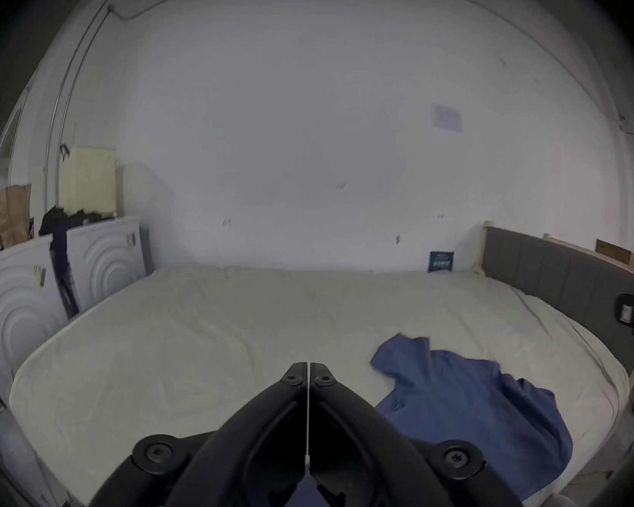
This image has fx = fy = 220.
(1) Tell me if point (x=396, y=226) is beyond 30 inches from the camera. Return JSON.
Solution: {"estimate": true}
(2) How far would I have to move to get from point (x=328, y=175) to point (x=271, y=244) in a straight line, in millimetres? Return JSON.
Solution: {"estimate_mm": 493}
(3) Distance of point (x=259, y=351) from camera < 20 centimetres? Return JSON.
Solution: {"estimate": false}
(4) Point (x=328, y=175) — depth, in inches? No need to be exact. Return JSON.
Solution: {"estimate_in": 44}
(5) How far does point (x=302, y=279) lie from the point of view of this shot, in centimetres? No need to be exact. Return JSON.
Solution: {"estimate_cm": 101}
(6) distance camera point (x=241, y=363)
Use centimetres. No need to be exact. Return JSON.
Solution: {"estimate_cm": 43}
